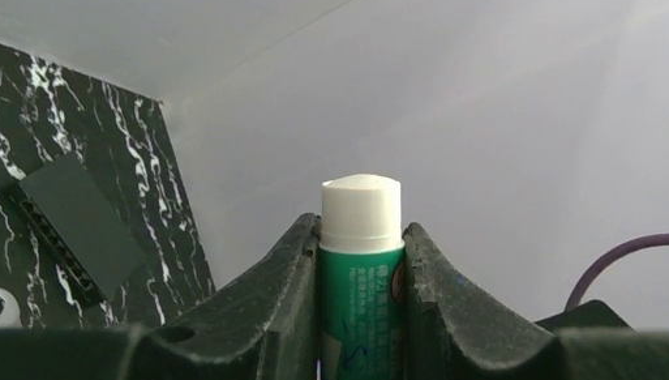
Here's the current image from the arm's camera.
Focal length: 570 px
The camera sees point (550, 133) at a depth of 29.8 inches.
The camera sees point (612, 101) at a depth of 28.6 inches.
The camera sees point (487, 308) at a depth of 3.4 inches.
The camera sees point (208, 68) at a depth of 37.4 inches.
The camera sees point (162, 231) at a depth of 33.0 inches.
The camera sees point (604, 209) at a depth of 28.3 inches.
